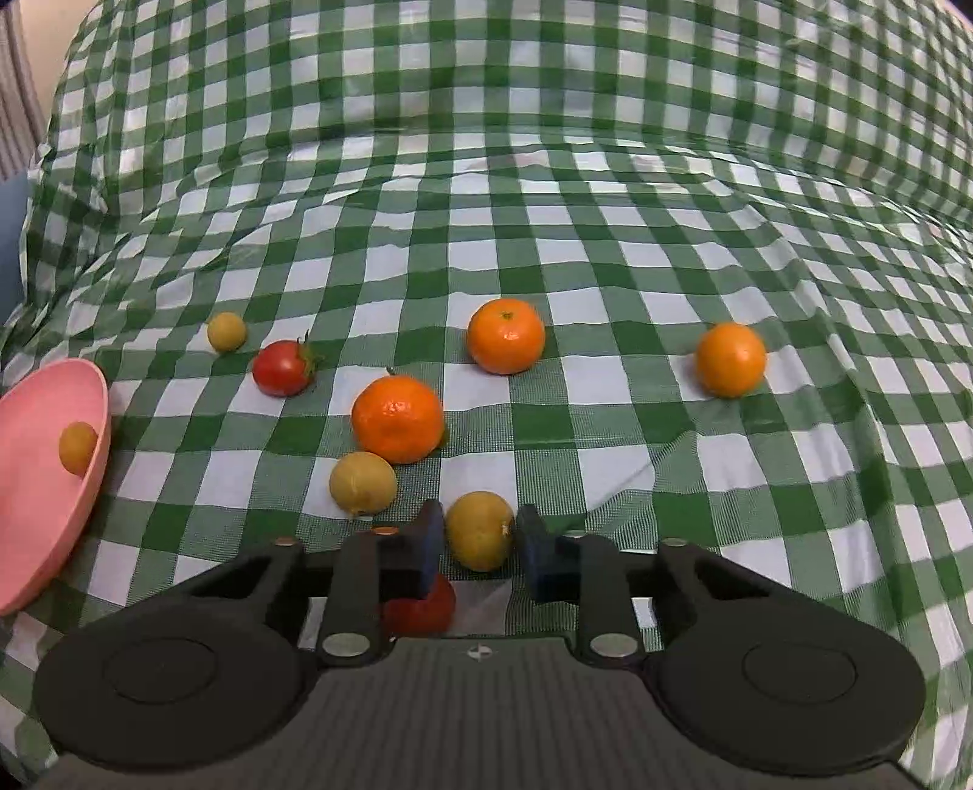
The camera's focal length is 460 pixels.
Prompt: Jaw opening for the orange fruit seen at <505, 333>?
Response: 0.039 m

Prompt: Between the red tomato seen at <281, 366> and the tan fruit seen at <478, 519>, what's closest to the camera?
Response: the tan fruit

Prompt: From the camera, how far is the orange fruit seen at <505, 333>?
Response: 0.220 m

